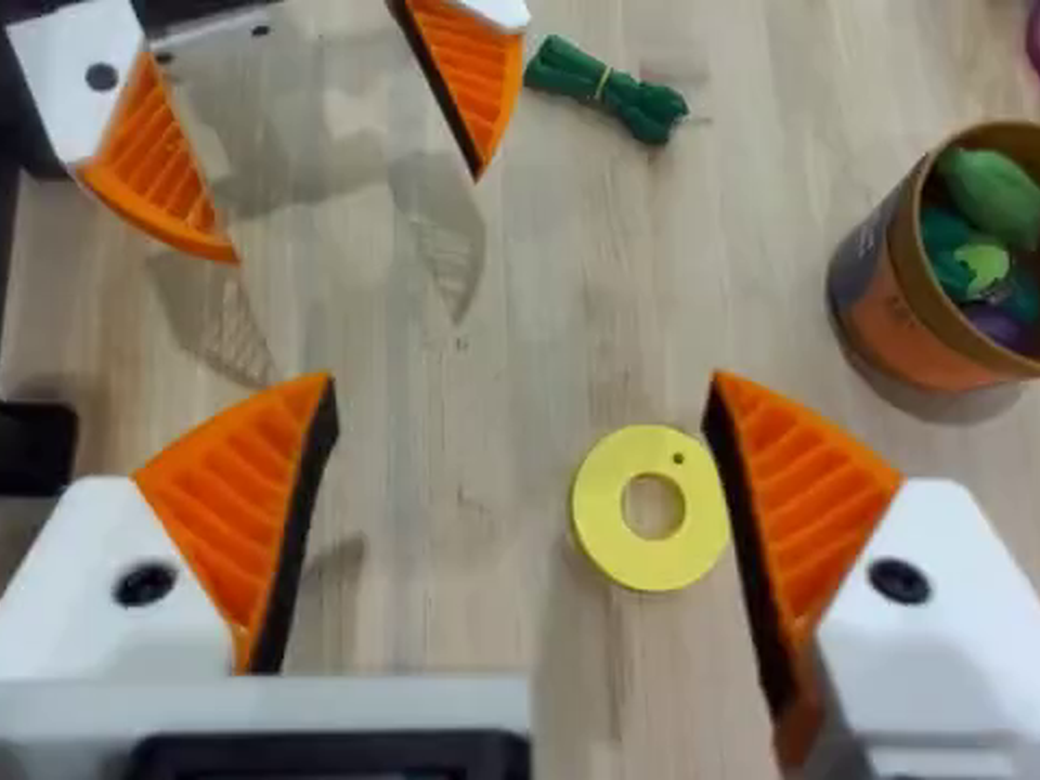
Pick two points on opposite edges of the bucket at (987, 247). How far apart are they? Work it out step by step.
Actual size ≈ 13.6 cm
Opposite edges: (969, 128), (1009, 381)
Size in the image = √((1009 - 969)² + (381 - 128)²) = 256 px
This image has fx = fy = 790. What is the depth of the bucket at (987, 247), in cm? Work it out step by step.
Depth = focal length · actual size / size in the image = 790 · 13.6 / 256 = 42.0 cm
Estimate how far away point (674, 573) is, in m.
0.420
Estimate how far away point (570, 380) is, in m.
0.454
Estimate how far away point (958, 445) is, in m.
0.482
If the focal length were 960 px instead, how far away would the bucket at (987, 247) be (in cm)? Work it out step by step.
Depth = focal length · actual size / size in the image = 960 · 13.6 / 256 = 51.0 cm
